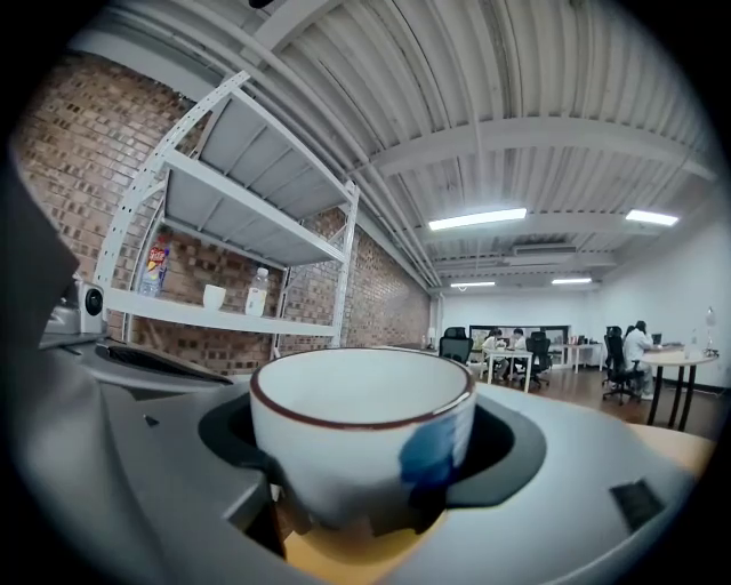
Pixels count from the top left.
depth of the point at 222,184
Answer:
About 39.1 centimetres.
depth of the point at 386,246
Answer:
About 268.3 centimetres.
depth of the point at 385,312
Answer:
About 264.6 centimetres.
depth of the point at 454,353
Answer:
About 195.5 centimetres.
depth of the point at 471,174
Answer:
About 158.7 centimetres.
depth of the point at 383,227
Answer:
About 260.7 centimetres.
